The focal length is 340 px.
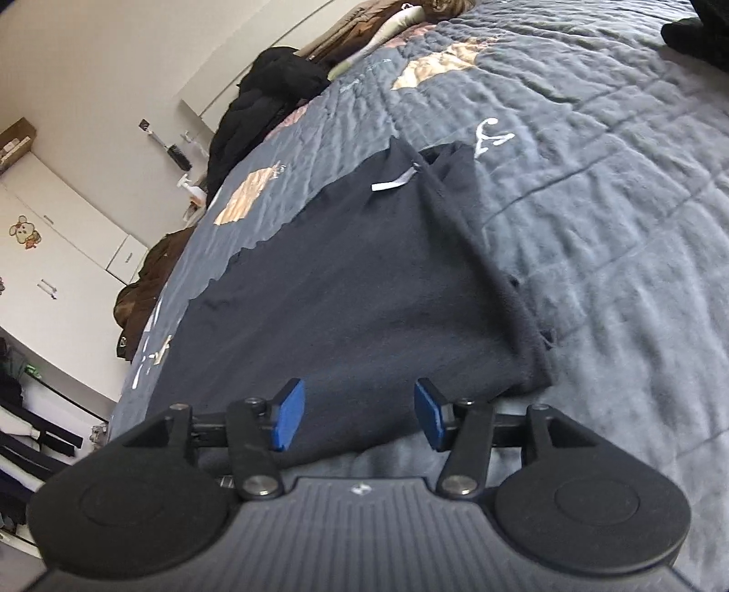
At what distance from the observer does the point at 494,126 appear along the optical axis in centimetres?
30.0

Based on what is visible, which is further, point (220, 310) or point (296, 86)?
point (296, 86)

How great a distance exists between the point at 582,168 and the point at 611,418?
0.186m

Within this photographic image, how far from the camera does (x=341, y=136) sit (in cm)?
57.9

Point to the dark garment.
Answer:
(346, 283)

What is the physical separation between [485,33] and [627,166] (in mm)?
579

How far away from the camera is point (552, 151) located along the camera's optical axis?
0.754 feet

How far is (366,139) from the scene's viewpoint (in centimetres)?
49.2

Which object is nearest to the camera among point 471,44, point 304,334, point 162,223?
point 304,334

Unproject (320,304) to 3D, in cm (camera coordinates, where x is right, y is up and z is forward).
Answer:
(-3.4, 0.1, 29.1)

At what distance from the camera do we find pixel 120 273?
1874 millimetres

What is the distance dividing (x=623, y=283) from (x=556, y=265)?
0.046m

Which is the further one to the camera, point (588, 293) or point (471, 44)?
point (471, 44)

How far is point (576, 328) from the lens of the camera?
0.499ft

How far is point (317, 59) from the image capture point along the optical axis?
3.319ft

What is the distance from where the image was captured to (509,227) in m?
0.221

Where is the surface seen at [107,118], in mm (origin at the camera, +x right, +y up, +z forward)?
(-1530, 1139, 1384)

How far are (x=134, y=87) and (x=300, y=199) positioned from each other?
176.8 cm
